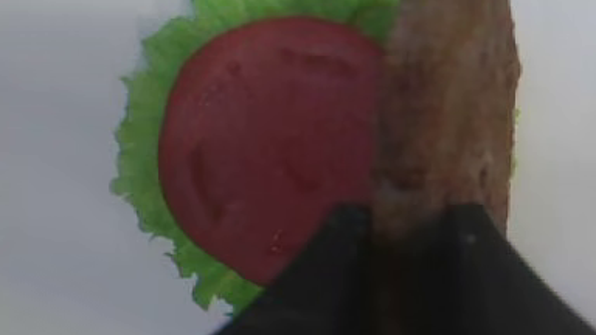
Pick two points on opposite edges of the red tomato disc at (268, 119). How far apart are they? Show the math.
Real size ~ 8.0 cm
Edge pixels: (255, 280), (277, 19)
Size in pixels = sqrt((277 - 255)**2 + (280 - 19)**2) = 262 px
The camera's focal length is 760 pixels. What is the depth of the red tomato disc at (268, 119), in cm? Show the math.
Depth = focal length * real size / size in pixels = 760 * 8.0 / 262 = 23.2 cm
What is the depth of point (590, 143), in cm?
23.6
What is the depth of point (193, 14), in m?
0.24
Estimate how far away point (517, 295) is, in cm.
8.8
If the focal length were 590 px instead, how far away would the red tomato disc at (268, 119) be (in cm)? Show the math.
Depth = focal length * real size / size in pixels = 590 * 8.0 / 262 = 18.0 cm
